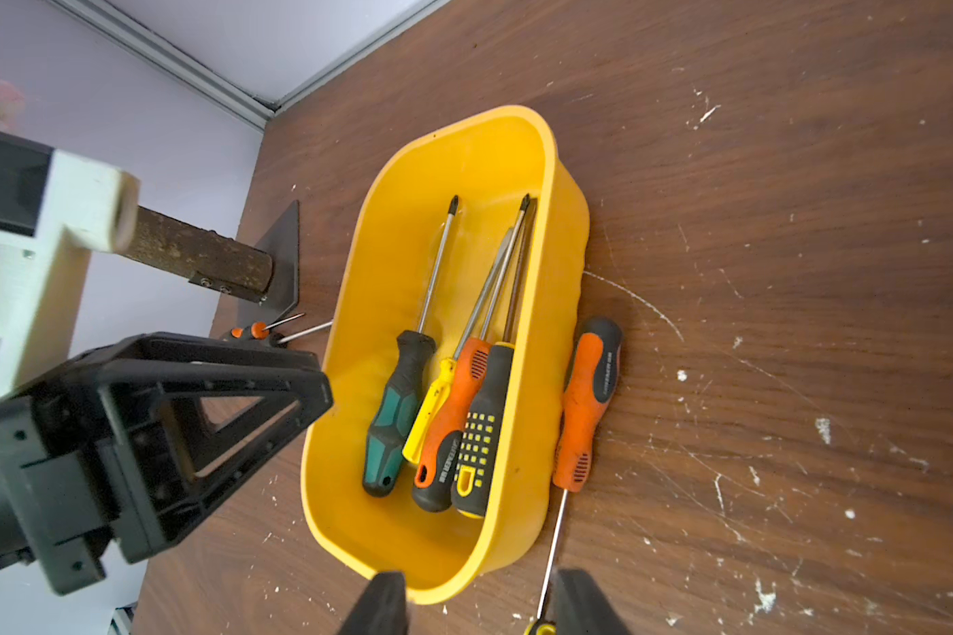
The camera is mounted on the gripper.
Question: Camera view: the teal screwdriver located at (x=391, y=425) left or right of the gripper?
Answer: Horizontally, the teal screwdriver located at (x=391, y=425) is offset from the gripper to the left.

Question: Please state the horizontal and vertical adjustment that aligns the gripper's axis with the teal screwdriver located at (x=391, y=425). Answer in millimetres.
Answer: The alignment correction needed for the teal screwdriver located at (x=391, y=425) in the gripper's own frame is 48 mm left and 101 mm down.

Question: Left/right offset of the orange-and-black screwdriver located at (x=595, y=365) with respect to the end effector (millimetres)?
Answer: The left/right gap between the gripper fingers and the orange-and-black screwdriver located at (x=595, y=365) measures 67 mm right.

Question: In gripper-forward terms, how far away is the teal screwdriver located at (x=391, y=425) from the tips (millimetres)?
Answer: Measured along the approach axis, the fingertips are short of the teal screwdriver located at (x=391, y=425) by 192 mm.

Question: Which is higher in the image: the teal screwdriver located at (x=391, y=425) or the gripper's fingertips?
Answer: In the image, the teal screwdriver located at (x=391, y=425) appears higher than the gripper's fingertips.

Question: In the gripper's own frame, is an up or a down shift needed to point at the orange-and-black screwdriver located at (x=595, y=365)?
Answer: In the end effector's frame, the vertical direction toward the orange-and-black screwdriver located at (x=595, y=365) is down.

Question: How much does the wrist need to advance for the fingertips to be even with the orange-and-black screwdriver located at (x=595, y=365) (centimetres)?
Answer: Along the tool axis, the orange-and-black screwdriver located at (x=595, y=365) sits beyond the tool tip by 14.0 cm.

